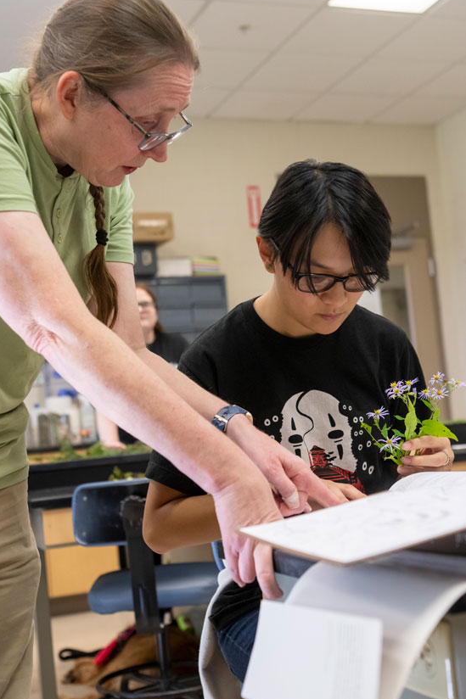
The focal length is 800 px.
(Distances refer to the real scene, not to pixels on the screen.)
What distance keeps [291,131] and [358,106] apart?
0.54m

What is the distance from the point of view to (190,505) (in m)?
1.24

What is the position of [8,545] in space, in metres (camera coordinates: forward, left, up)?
(1.26, 0.35, -0.31)

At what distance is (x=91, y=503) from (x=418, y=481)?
5.00ft

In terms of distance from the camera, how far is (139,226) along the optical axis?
207 inches

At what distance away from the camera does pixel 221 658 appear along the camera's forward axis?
1.16 metres

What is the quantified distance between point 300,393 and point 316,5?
330 cm

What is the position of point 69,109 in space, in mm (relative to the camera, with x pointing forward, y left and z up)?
(1071, 219, 321)

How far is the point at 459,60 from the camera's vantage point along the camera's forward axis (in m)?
4.99

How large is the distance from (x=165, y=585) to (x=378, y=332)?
134cm

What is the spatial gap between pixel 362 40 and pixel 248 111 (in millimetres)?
1252

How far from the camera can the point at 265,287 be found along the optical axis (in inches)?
226

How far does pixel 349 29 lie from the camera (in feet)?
14.5

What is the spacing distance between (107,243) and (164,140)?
0.78 ft

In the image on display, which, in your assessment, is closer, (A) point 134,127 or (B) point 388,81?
(A) point 134,127

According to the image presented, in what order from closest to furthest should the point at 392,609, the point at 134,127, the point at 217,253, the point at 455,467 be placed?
the point at 392,609, the point at 134,127, the point at 455,467, the point at 217,253

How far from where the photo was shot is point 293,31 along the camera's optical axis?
4.39 m

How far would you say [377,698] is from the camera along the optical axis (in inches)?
21.0

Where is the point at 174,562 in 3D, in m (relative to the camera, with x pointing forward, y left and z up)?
(2.91, 0.21, -0.78)

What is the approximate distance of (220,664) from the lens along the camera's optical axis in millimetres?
1153

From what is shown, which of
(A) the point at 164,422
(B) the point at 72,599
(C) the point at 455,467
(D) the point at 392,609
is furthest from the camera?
(B) the point at 72,599

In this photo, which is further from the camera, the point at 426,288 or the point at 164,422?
the point at 426,288

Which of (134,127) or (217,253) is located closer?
(134,127)
